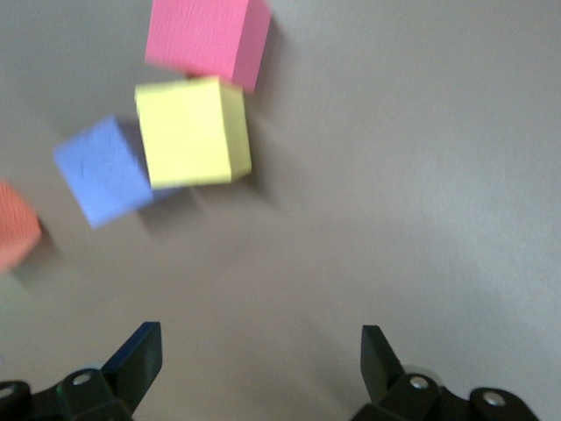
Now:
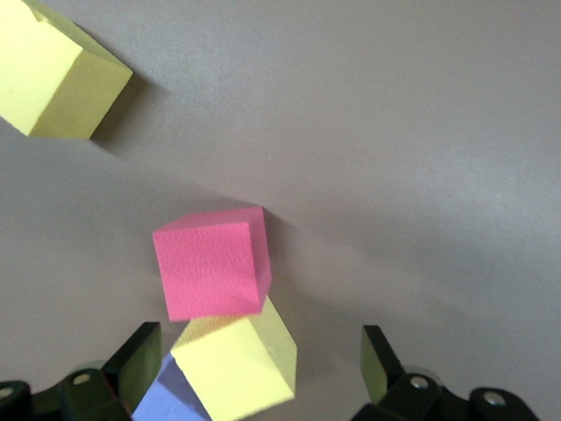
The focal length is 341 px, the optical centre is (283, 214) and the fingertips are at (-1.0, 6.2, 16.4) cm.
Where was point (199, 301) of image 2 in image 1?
[179, 45]
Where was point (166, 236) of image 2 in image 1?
out of view
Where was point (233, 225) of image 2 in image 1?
out of view
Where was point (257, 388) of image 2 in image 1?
[200, 158]
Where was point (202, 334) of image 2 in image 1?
[170, 87]
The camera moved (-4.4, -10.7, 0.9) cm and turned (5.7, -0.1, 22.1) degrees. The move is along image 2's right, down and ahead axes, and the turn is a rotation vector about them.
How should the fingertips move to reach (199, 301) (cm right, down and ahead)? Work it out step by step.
Match in image 1: (179, 45)
Lens distortion: small
Corrected for the turn = (179, 45) rotated by (-5.7, 0.1, -22.1) degrees = (136, 133)
Disparity in y = 133 − 301 = -168 px
Pixels from centre = 133 − 214 = -81 px
Depth = (focal length × move down − pixels from centre × move ahead) ÷ disparity = (341 × (-10.7) − (-81) × 0.9) ÷ (-168) = (-3648.7 − (-72.9)) ÷ (-168) = -3575.8 ÷ (-168) = 21.3 cm
Right of the camera = (x − centre x) × depth ÷ focal length = (199 − 283) × 21.3 ÷ 341 = -5.2 cm
Down from the camera = (y − centre y) × depth ÷ focal length = (301 − 214) × 21.3 ÷ 341 = 5.4 cm
From the fingertips = (right, down, depth) − fingertips = (-5.2, 5.4, 21.3) − (-1.0, 6.2, 16.4) = (-4.2, -0.8, 4.9) cm
Would closing now pinch that exact spot? no
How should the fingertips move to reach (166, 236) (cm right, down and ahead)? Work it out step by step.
Match in image 1: out of view, so can't triangulate
Depth ≈ 20.6 cm
Right of the camera = (x − centre x) × depth ÷ focal length = (166 − 283) × 20.6 ÷ 341 = -7.1 cm
Down from the camera = (y − centre y) × depth ÷ focal length = (236 − 214) × 20.6 ÷ 341 = 1.3 cm
From the fingertips = (right, down, depth) − fingertips = (-7.1, 1.3, 20.6) − (-1.0, 6.2, 16.4) = (-6.1, -4.9, 4.2) cm
Would closing now pinch that exact spot? no
